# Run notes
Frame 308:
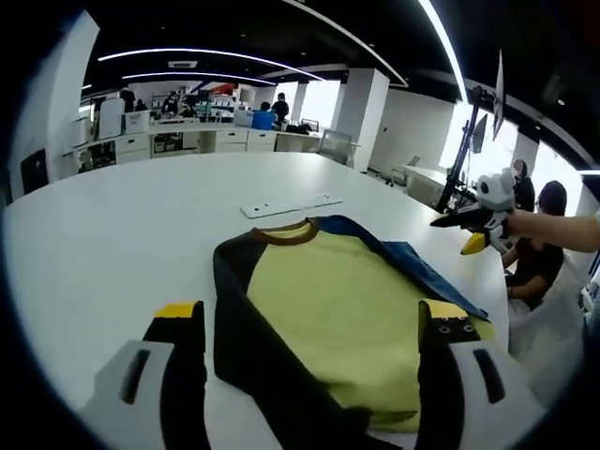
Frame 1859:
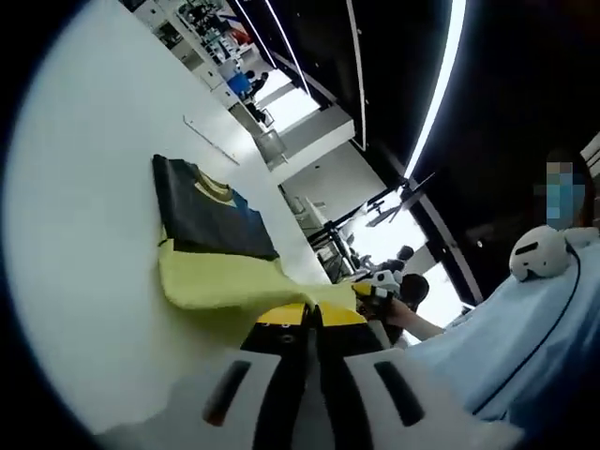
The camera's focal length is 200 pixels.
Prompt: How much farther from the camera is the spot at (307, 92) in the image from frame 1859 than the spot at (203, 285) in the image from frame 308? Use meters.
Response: 4.934 metres

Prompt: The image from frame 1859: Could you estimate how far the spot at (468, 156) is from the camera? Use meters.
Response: Approximately 2.018 metres

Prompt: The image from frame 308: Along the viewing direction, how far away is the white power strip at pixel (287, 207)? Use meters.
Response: Approximately 0.471 metres

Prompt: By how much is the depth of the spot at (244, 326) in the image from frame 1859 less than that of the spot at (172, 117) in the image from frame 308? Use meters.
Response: 3.473 metres

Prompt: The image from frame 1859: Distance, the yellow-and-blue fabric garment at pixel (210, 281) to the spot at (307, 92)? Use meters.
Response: Approximately 6.349 metres

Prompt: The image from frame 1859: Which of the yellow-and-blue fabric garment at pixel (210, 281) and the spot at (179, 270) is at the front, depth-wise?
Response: The spot at (179, 270)

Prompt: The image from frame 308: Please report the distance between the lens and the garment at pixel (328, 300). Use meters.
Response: Approximately 0.247 metres

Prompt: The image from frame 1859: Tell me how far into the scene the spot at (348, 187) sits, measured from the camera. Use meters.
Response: Approximately 5.089 metres

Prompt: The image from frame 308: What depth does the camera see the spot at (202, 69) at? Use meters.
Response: Approximately 3.921 metres

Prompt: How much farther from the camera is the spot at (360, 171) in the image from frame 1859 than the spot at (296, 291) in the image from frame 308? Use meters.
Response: 4.853 metres

